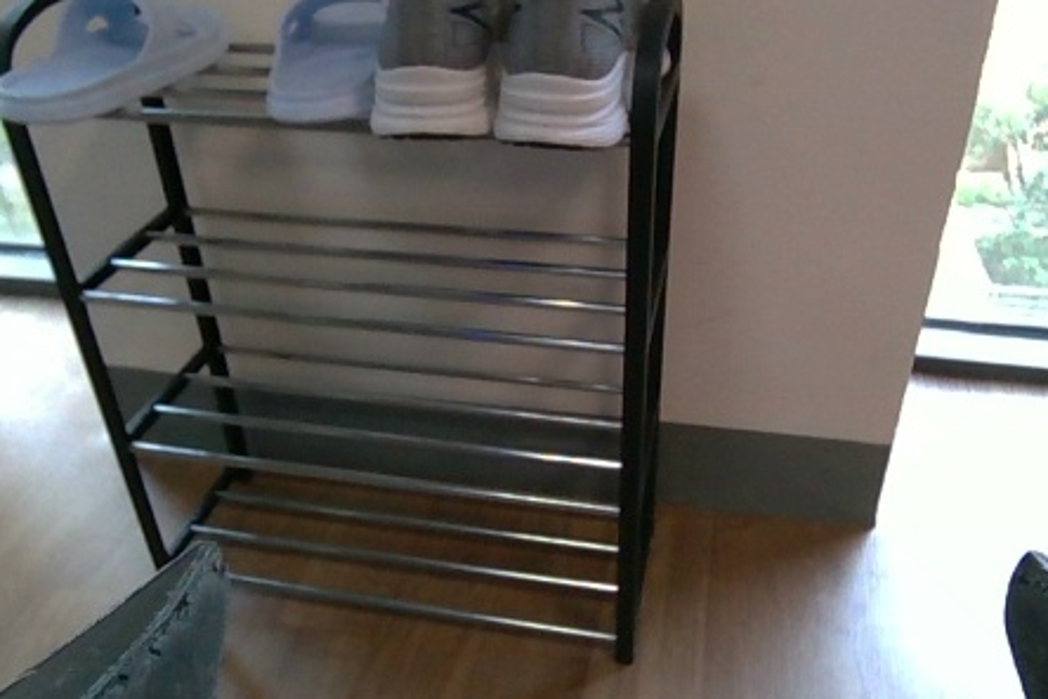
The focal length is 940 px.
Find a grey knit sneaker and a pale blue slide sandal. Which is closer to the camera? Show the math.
Grey knit sneaker: at (565, 88), depth: about 57.6 cm
Pale blue slide sandal: at (128, 46), depth: about 68.4 cm
Compare the depths: 57.6 < 68.4
Answer: grey knit sneaker
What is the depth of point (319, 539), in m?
1.042
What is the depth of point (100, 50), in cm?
67.9
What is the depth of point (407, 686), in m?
0.892
